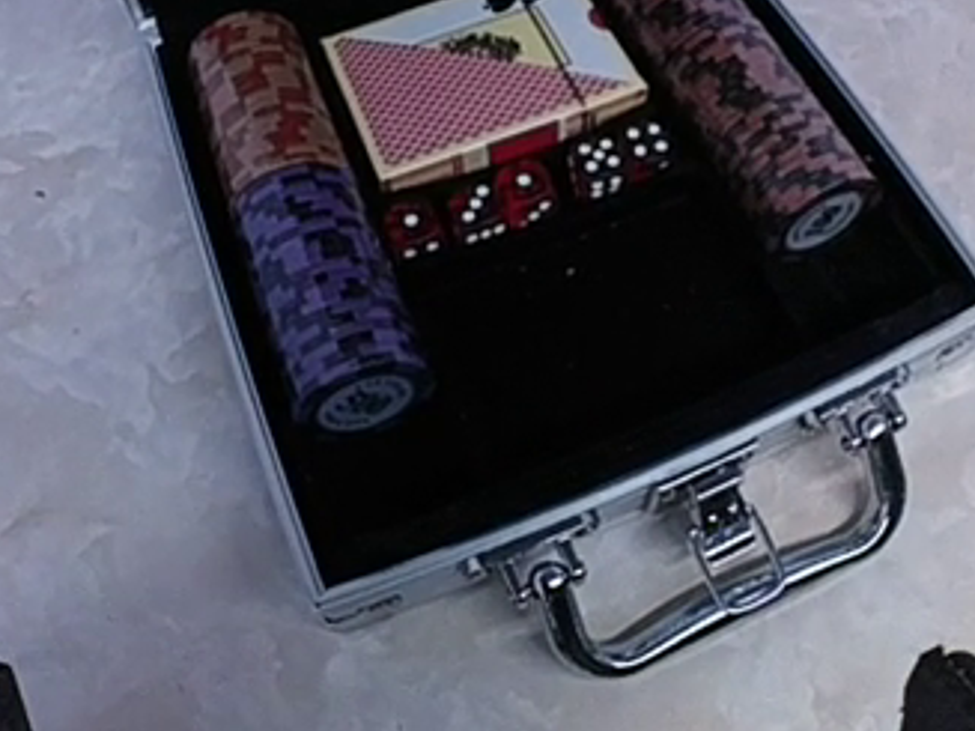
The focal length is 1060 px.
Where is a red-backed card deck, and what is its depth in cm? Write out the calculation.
Location: (475, 79)
Endpoints: (355, 121), (613, 35)
Apparent size = √((613 - 355)² + (121 - 35)²) = 272 px
Physical size ≈ 8.9 cm
Depth = focal length × physical size / apparent size = 1060 × 8.9 / 272 = 34.7 cm
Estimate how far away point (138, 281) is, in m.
0.33
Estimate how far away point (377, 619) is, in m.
0.27
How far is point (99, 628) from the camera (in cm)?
26.9
